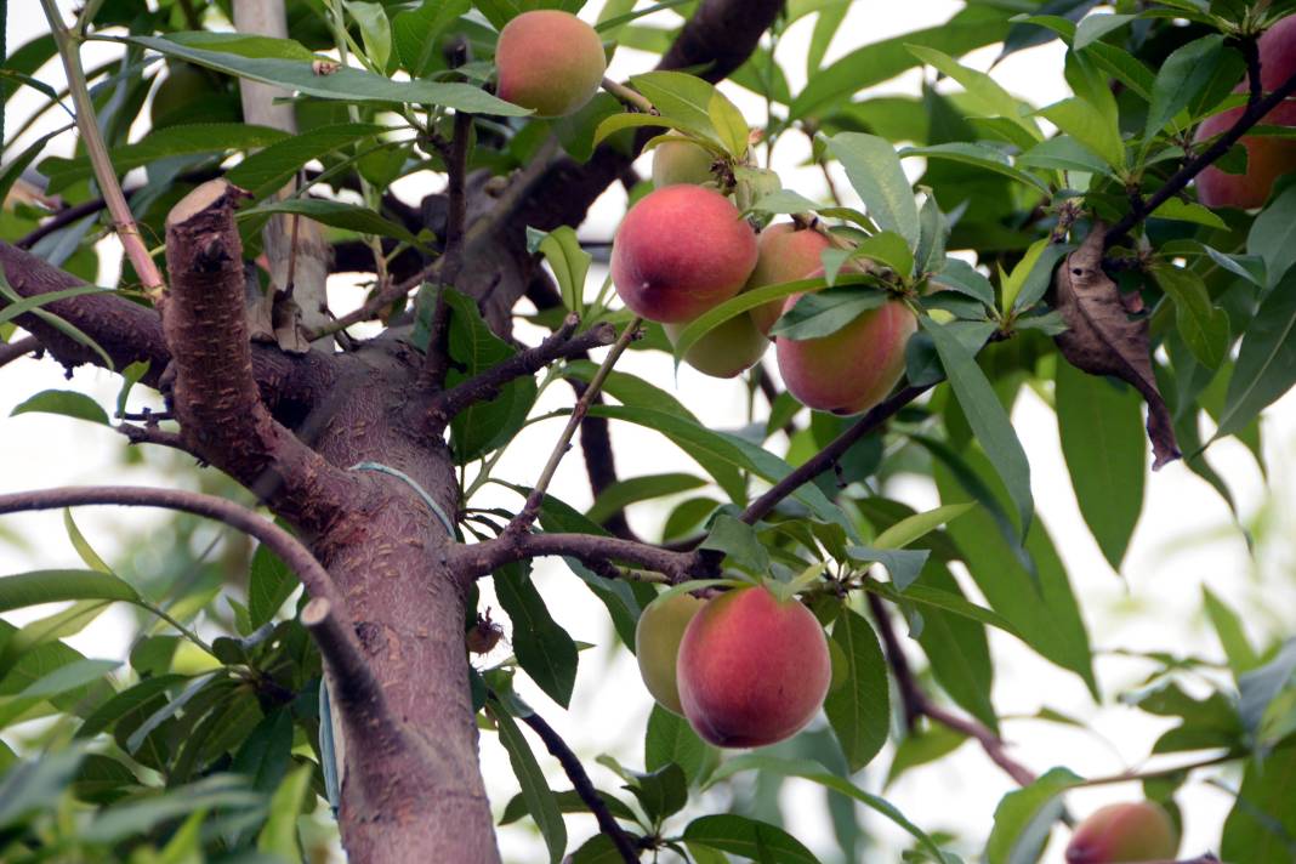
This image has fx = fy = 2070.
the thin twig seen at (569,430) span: 0.10 m
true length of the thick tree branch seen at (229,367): 0.12 m
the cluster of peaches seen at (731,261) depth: 0.82 m
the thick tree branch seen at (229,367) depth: 0.75 m
